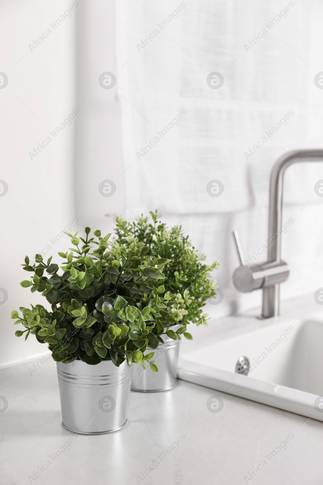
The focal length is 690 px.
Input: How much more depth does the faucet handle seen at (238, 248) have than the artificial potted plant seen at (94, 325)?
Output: 19.1 inches
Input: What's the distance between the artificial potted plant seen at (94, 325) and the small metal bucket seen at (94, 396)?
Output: 3.6 inches
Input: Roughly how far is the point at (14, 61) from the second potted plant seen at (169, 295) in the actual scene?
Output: 17.5 inches
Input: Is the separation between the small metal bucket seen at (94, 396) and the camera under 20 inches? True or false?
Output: False
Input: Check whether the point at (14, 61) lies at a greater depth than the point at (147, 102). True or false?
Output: False
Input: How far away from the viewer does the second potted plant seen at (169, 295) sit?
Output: 39.2 inches
